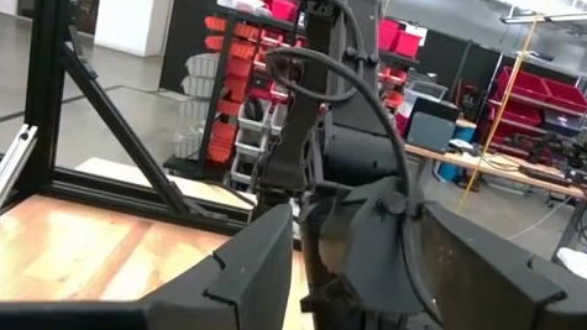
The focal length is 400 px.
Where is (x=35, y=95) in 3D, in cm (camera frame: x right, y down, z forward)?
(-36.3, -9.8, 57.9)

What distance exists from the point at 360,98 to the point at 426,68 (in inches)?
172.02

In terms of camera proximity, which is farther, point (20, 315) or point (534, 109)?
point (534, 109)

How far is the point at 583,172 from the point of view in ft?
7.934

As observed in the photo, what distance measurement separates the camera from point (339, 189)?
0.932 ft

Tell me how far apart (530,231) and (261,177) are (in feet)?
10.980

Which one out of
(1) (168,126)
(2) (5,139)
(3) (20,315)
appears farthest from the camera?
(1) (168,126)

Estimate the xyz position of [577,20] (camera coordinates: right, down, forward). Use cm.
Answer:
(321.3, -163.3, 424.8)

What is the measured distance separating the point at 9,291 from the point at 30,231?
0.400ft

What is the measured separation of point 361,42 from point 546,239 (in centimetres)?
346.5

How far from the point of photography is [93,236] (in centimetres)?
56.7

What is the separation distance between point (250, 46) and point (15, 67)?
2863 millimetres

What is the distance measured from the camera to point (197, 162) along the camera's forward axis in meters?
2.696

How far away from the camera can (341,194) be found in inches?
11.03

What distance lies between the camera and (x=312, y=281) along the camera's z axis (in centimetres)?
31.0

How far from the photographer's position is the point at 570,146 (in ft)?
8.822

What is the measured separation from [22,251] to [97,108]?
8.30 inches

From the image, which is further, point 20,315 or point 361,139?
point 361,139

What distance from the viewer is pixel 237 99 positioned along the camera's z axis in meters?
2.563

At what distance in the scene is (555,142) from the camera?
2.747m

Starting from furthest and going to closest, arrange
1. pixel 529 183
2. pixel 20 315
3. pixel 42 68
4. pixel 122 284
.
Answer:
pixel 529 183
pixel 42 68
pixel 122 284
pixel 20 315

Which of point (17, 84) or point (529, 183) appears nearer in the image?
point (529, 183)

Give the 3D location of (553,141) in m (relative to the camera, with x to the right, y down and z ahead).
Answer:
(1.862, -0.168, 2.744)
